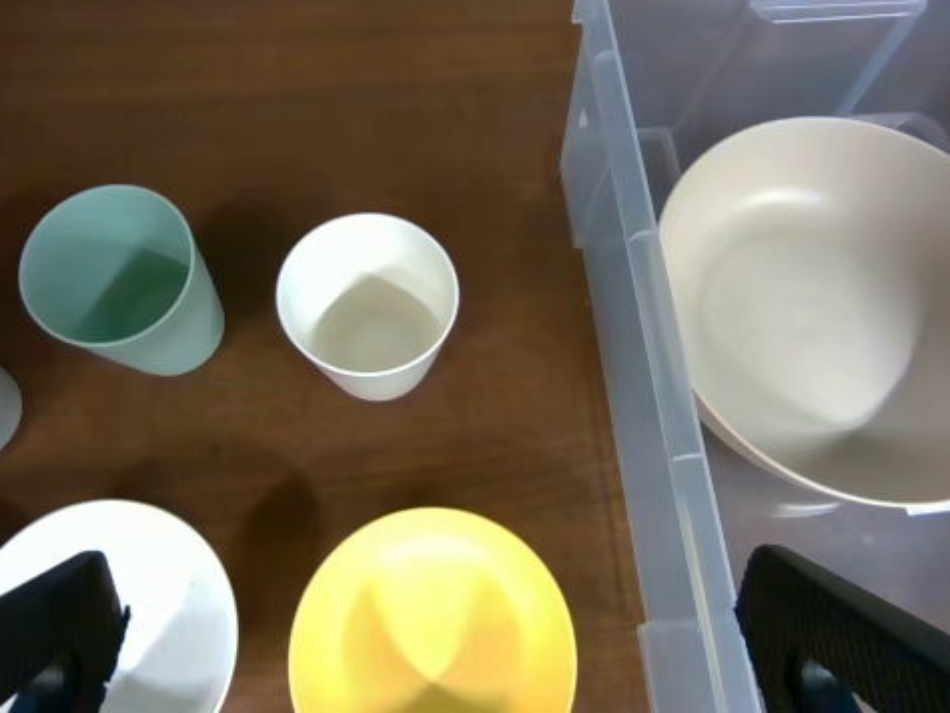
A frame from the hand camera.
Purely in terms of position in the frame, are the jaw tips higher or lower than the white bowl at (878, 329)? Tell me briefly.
The jaw tips are lower in the frame.
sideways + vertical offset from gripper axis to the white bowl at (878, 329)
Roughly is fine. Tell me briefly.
Go 10 inches to the right and 3 inches down.
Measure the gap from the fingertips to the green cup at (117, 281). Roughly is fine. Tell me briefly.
12 inches in a straight line.
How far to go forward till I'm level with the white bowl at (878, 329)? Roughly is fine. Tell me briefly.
About 10 inches.
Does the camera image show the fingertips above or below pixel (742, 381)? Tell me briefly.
The fingertips appear below pixel (742, 381) in the camera image.
